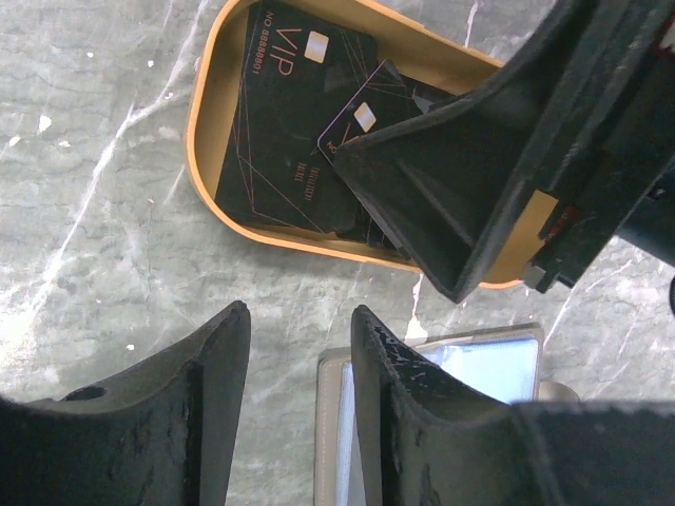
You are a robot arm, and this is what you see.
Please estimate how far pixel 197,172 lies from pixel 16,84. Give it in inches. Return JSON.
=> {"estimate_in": 3.3}
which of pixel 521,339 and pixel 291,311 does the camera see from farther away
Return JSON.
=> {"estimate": "pixel 521,339"}
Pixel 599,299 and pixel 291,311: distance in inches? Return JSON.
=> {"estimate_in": 9.0}
